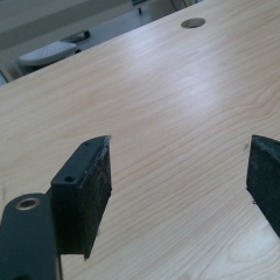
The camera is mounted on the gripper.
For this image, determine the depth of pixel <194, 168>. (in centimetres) 25.8 centimetres.
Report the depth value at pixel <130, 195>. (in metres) 0.254 metres.
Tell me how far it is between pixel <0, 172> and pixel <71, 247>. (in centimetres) 29.0 centimetres.
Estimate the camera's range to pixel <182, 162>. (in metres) 0.267 metres.
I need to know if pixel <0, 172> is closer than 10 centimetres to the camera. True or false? False.
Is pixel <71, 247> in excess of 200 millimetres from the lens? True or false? False.
